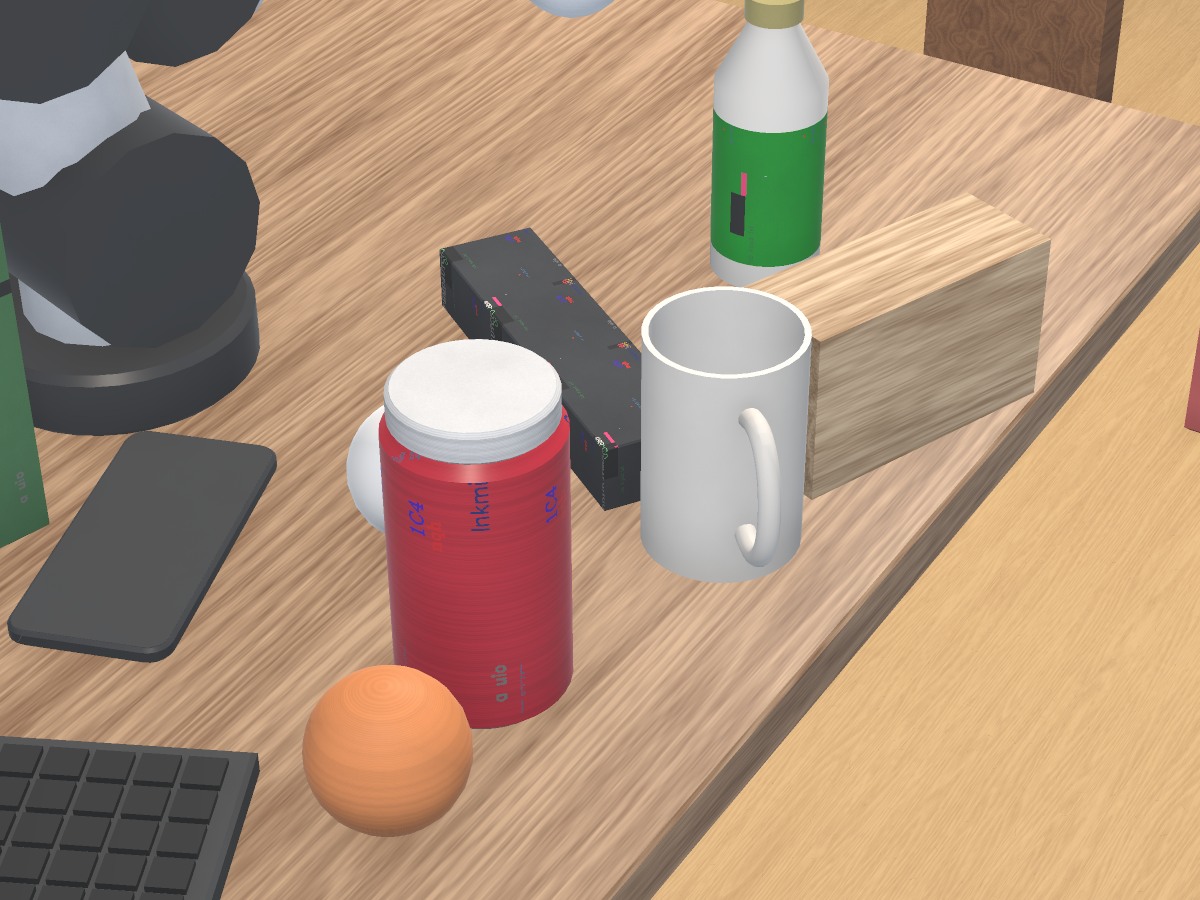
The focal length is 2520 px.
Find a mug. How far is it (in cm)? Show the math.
Position in the image: (723, 432)
Edges: (725, 582), (726, 287)
Size in pixels = sqrt((726 - 725)**2 + (582 - 287)**2) = 295 px
Real size ~ 13.1 cm
Depth = focal length * real size / size in pixels = 2520 * 13.1 / 295 = 111.9 cm
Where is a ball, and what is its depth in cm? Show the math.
Position in the image: (387, 750)
Edges: (387, 665), (387, 836)
Size in pixels = 836 - 665 = 171 px
Real size ~ 6.5 cm
Depth = focal length * real size / size in pixels = 2520 * 6.5 / 171 = 95.8 cm
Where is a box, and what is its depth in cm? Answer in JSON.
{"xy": [569, 336], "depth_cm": 122.5}
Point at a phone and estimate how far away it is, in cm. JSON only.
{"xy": [144, 547], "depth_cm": 113.4}
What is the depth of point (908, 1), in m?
3.313
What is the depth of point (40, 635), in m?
1.085
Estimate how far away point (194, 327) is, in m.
1.221
